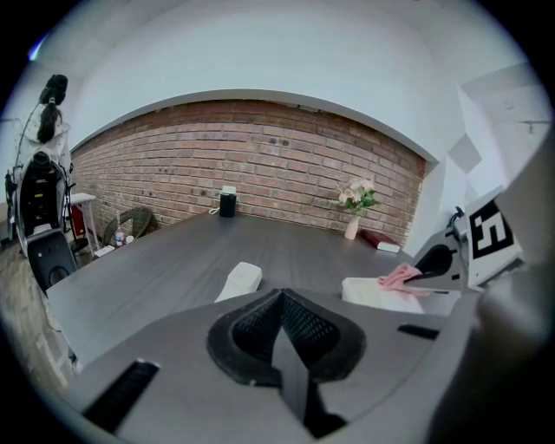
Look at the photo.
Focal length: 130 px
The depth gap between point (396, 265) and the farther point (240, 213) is thirty-four centimetres.
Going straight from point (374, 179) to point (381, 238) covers thirty-six centimetres.
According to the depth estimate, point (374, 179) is sixty-nine centimetres from the camera.
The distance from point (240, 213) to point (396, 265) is eighty-three centimetres.
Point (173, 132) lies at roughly sixty-four centimetres from the camera.
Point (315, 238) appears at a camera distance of fifty-nine centimetres.
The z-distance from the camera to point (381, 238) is sixty-three centimetres.
